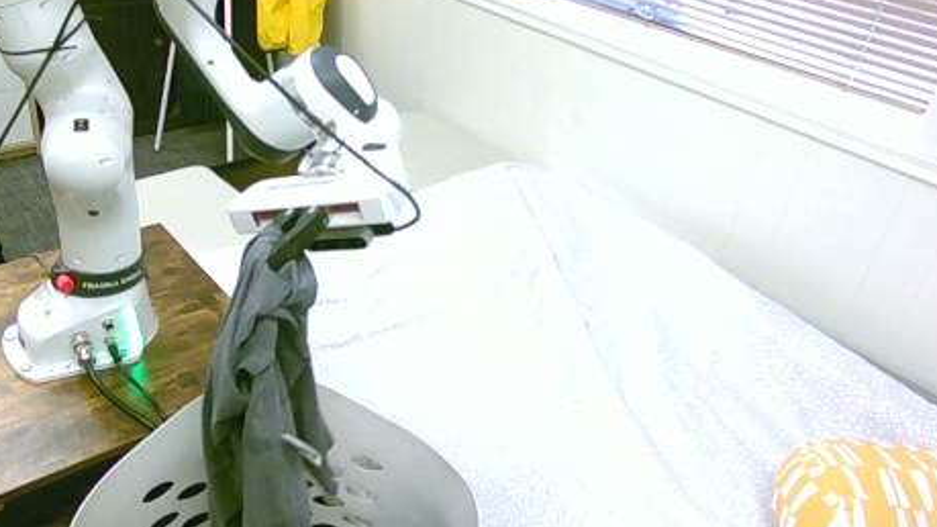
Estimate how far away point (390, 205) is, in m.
0.846
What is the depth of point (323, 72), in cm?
94.3
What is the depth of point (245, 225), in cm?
91.8
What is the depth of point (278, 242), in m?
0.807
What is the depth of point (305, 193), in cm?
88.4
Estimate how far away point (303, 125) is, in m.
0.980
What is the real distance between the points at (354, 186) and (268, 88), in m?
0.211
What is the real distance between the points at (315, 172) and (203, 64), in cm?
20.2
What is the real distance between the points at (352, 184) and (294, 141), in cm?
17.1
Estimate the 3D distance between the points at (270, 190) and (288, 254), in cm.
13.8
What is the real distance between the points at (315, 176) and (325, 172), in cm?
1.3
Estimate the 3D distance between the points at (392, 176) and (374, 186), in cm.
2.3
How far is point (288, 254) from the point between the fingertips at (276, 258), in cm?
1.4
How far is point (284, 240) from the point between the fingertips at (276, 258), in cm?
2.1
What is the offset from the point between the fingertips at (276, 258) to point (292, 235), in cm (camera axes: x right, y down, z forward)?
1.5, -2.2, 1.3
